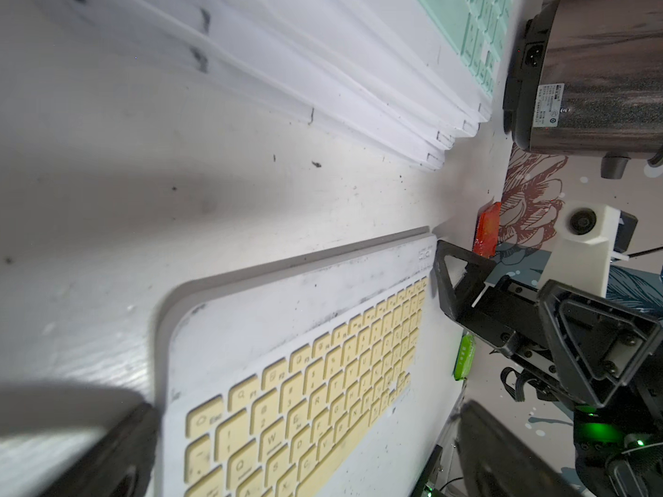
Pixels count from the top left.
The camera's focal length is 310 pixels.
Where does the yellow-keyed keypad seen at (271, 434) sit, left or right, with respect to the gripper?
Left.
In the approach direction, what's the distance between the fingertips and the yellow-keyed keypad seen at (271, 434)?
23 millimeters.
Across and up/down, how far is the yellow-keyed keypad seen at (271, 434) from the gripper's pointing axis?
Left by 15 millimeters, down by 45 millimeters.
